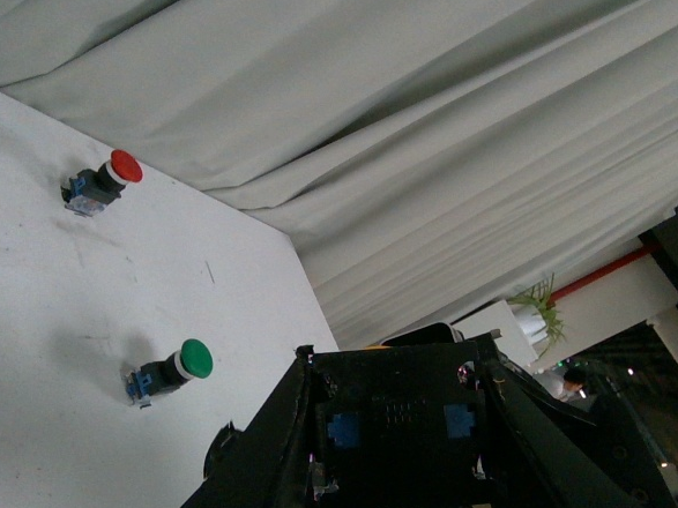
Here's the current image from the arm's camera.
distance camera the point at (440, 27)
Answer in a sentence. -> That's 599 mm.
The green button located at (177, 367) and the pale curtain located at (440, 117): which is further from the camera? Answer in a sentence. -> The pale curtain lies farther out.
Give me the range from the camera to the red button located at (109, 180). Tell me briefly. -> Close to 466 mm.
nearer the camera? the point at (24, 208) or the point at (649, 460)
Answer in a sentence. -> That would be the point at (649, 460).
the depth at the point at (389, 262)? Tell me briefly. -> Approximately 1229 mm.
